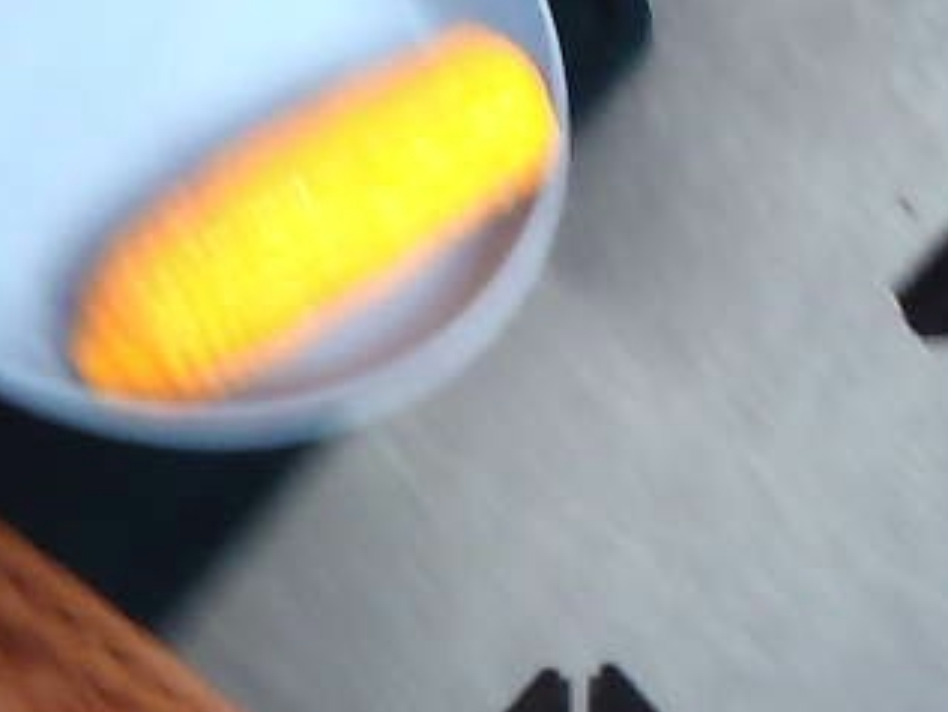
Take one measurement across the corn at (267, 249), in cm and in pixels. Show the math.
Real size ≈ 14.3 cm
Edges: (80, 376), (534, 70)
Apparent size = sqrt((534 - 80)^2 + (376 - 70)^2) = 547 px
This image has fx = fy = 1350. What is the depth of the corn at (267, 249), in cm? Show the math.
Depth = focal length * real size / apparent size = 1350 * 14.3 / 547 = 35.3 cm
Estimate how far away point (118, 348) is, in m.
0.314
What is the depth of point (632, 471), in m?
0.390
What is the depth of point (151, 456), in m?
0.334
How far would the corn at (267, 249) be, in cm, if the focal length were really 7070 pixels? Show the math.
Depth = focal length * real size / apparent size = 7070 * 14.3 / 547 = 184.8 cm
